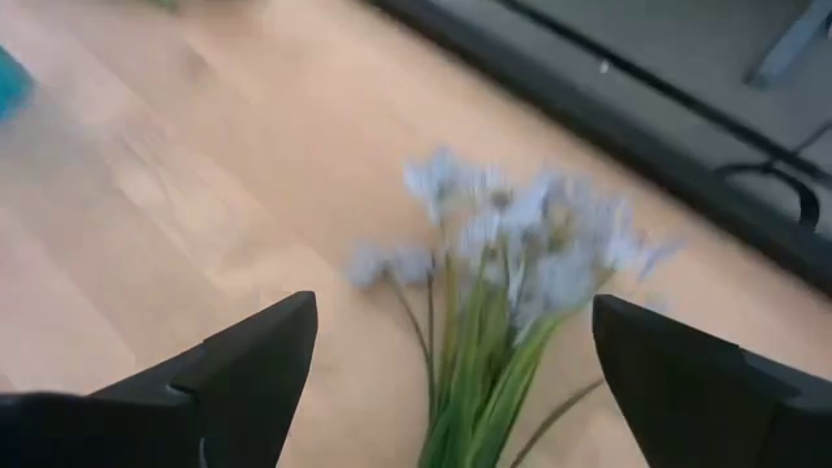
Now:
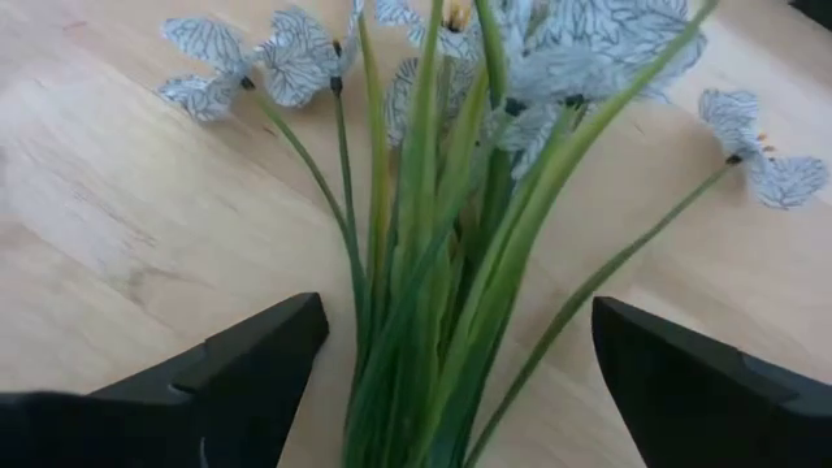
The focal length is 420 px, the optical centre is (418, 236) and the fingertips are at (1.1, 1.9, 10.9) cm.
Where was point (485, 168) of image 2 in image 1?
[505, 333]
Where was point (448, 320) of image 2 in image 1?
[478, 409]
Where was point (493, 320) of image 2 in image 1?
[504, 417]
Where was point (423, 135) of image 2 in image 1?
[474, 307]
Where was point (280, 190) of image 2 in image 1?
[391, 326]
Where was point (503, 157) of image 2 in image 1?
[514, 330]
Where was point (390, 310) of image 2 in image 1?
[447, 404]
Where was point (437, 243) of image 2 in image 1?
[475, 371]
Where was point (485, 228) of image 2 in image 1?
[501, 365]
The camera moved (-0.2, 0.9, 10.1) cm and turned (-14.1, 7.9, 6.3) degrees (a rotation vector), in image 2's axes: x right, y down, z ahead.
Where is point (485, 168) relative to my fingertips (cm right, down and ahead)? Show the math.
Match in image 1: (505, 333)
Lens distortion: small
With the camera's turn undone = (505, 333) rotated by (14.1, -7.9, -6.3) degrees = (449, 221)
Parallax in y = 221 - 168 = 53 px
Pixels from centre = 221 - 236 = -15 px
Depth = (focal length * move down - pixels from centre * move ahead) / parallax = (420 * 0.9 - (-15) * 10.1) / 53 = (378 - (-151.5)) / 53 = 529.5 / 53 = 10.0 cm
Right of the camera = (x - centre x) * depth / focal length = (485 - 418) * 10.0 / 420 = 1.6 cm
Down from the camera = (y - centre y) * depth / focal length = (168 - 236) * 10.0 / 420 = -1.6 cm
From the fingertips = (right, down, depth) - fingertips = (1.6, -1.6, 10.0) - (1.1, 1.9, 10.9) = (0.5, -3.5, -0.9) cm
Between the fingers? no
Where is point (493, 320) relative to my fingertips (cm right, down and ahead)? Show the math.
Match in image 1: (504, 417)
Lens distortion: small
With the camera's turn undone = (504, 417) rotated by (14.1, -7.9, -6.3) degrees = (453, 296)
Parallax in x = 453 - 493 = -40 px
Pixels from centre = 453 - 418 = 35 px
Depth = (focal length * move right - pixels from centre * move ahead) / parallax = (420 * (-0.2) - 35 * 10.1) / (-40) = (-84 - 353.5) / (-40) = -437.5 / (-40) = 10.9 cm
Right of the camera = (x - centre x) * depth / focal length = (493 - 418) * 10.9 / 420 = 1.9 cm
Down from the camera = (y - centre y) * depth / focal length = (320 - 236) * 10.9 / 420 = 2.2 cm
From the fingertips = (right, down, depth) - fingertips = (1.9, 2.2, 10.9) - (1.1, 1.9, 10.9) = (0.8, 0.3, 0.0) cm
Between the fingers? yes
